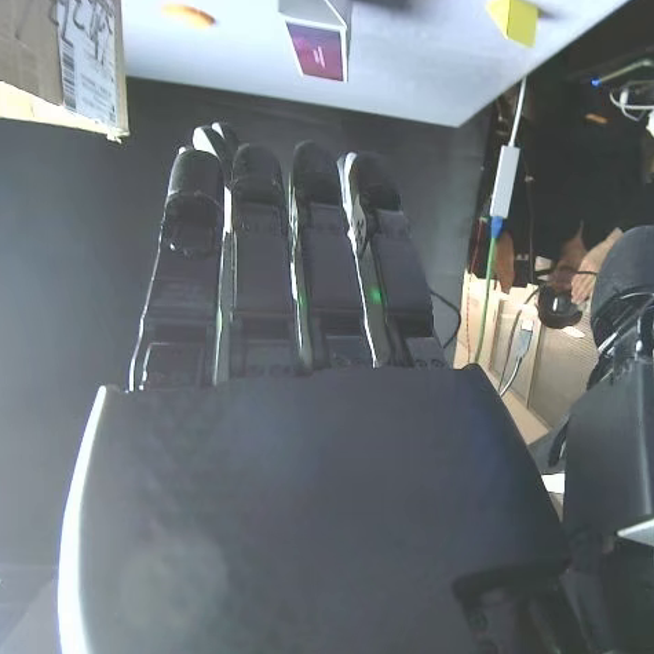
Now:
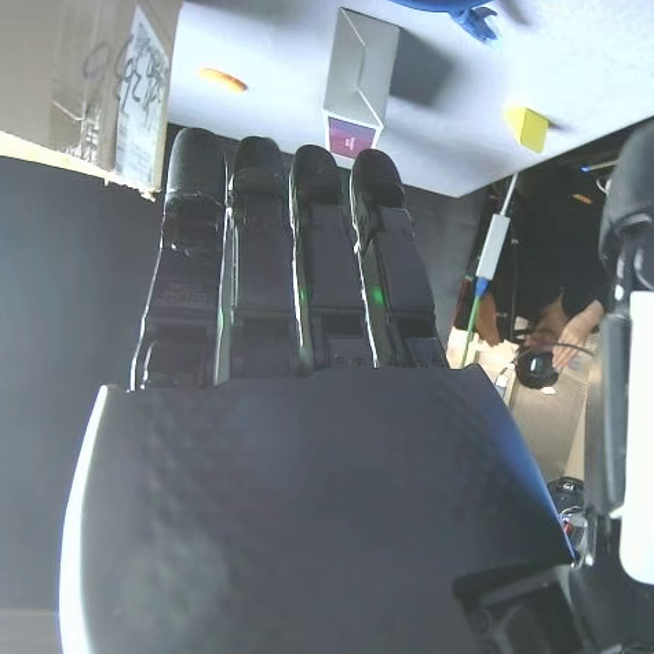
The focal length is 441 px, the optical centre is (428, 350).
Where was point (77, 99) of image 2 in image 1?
[3, 20]
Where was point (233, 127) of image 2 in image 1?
[213, 74]
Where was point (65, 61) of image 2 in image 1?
out of view
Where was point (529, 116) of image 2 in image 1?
[514, 4]
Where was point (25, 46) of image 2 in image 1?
out of view
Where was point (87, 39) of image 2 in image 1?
out of view
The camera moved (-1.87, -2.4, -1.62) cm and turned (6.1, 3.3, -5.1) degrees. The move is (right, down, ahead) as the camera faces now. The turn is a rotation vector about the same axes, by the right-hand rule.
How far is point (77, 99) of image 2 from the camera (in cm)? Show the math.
Same point in image 1: (3, 20)
Lens distortion: too large to triangulate
Depth by eye ≈ 19.4 cm
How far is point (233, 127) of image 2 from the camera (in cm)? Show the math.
Same point in image 1: (213, 74)
Lens distortion: too large to triangulate
Depth by eye ≈ 67.5 cm
